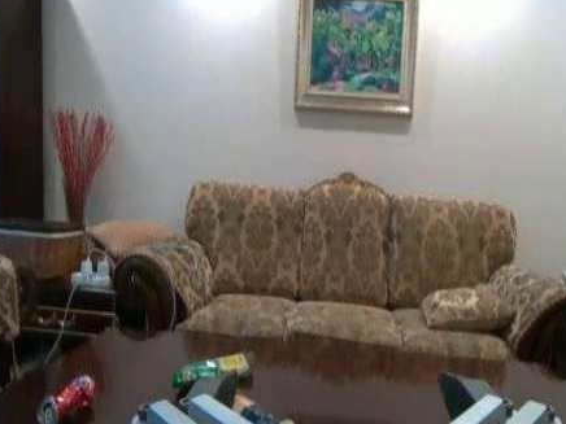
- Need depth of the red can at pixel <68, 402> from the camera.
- 1.00 m, roughly.
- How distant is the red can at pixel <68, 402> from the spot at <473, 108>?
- My estimate is 2.62 m.
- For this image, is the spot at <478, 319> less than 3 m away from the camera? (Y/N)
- Y
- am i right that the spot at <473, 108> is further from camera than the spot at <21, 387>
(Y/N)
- Y
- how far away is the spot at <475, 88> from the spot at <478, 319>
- roughly 1.31 m
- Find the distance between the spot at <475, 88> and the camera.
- The camera is 2.73 m from the spot at <475, 88>.
